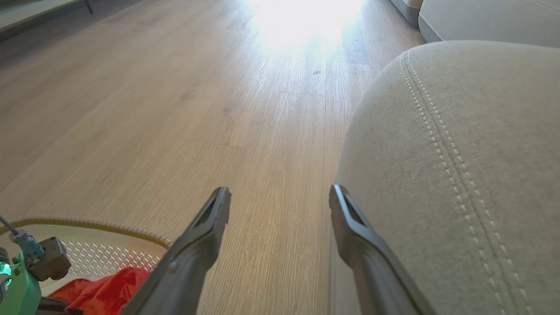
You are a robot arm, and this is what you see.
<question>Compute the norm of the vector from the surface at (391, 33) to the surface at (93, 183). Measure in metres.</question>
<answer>1.412 m</answer>
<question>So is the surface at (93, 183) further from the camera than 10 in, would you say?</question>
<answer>Yes</answer>
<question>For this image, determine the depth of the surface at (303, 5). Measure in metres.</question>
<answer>1.593 m</answer>
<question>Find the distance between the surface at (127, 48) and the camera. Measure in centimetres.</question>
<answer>108.9 cm</answer>
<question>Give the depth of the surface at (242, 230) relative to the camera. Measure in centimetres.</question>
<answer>47.8 cm</answer>
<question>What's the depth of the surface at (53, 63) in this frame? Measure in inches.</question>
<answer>38.3 in</answer>
